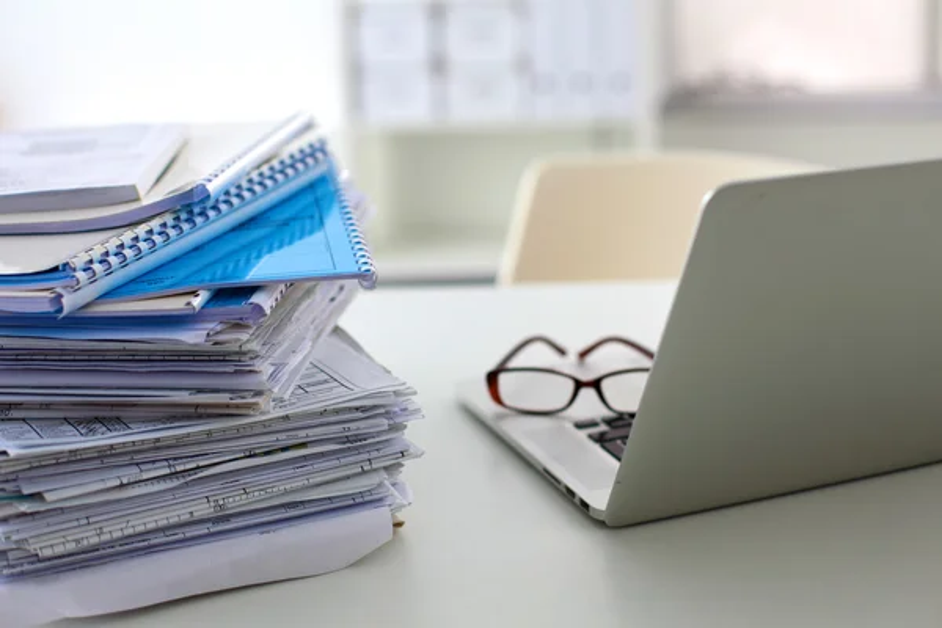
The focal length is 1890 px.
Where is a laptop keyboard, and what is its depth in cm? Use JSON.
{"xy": [608, 432], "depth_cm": 138.9}
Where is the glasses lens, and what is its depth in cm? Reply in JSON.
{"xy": [534, 390], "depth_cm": 150.9}
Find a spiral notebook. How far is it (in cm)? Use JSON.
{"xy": [267, 248], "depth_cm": 126.9}
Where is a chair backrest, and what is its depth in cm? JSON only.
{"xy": [617, 212], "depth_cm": 250.2}
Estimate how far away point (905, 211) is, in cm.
120.5
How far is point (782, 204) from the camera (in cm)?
116.1
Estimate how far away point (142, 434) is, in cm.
118.3
